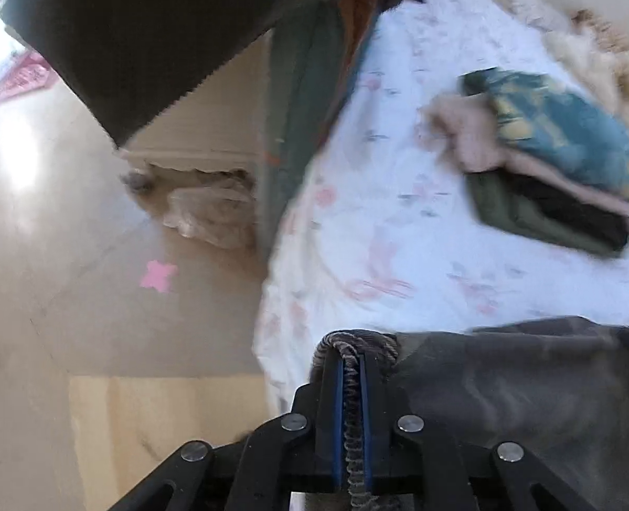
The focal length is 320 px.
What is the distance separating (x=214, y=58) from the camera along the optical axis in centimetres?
20.3

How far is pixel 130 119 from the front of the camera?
0.965 feet

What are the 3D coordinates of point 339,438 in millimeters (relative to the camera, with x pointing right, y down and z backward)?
(6, 46, -72)

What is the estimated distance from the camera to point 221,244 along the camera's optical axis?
2.233 ft

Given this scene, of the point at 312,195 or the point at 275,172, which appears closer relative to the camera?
the point at 312,195

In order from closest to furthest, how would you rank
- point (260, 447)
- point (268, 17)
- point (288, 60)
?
1. point (260, 447)
2. point (268, 17)
3. point (288, 60)

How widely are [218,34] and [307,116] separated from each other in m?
0.12

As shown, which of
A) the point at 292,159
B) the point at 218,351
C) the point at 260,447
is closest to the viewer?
the point at 260,447

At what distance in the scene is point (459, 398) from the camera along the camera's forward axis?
16.7 cm

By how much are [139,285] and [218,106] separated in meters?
0.41

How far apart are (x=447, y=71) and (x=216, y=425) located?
25.14 inches

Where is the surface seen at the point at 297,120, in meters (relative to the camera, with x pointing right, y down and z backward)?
(-0.018, -0.128, -0.288)

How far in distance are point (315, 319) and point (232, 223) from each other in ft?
1.57

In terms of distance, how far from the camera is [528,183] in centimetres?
27.3

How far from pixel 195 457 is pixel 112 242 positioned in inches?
30.82

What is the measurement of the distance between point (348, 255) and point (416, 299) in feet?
0.19

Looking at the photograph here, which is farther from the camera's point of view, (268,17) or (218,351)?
(218,351)

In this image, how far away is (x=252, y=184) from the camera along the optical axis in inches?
26.90

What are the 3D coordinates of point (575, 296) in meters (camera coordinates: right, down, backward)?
(0.284, 0.040, -0.267)

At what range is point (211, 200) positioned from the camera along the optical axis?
0.64 m

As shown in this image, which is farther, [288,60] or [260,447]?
[288,60]

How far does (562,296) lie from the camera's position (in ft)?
0.86

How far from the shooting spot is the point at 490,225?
0.27m
